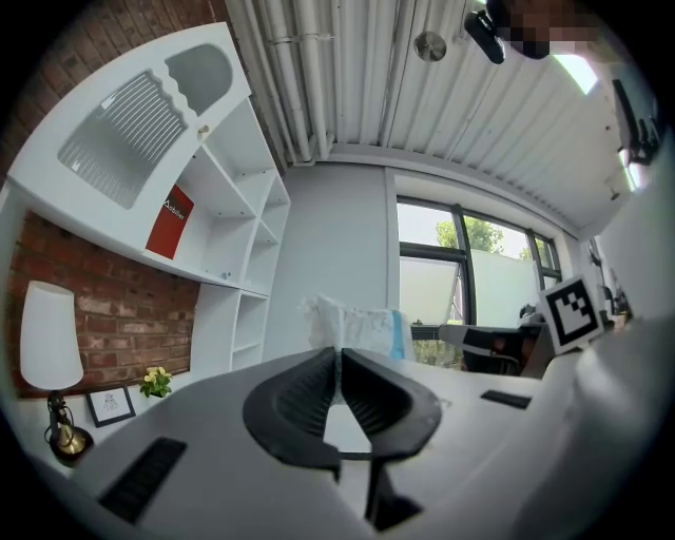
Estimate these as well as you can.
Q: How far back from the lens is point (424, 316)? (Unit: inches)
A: 63.2
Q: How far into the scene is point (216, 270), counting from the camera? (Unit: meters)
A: 0.591
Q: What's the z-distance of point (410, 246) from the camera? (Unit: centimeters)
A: 160.3
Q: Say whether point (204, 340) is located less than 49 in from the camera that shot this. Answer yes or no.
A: yes
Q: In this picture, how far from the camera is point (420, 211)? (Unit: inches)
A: 72.2
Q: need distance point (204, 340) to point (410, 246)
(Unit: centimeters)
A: 180.8
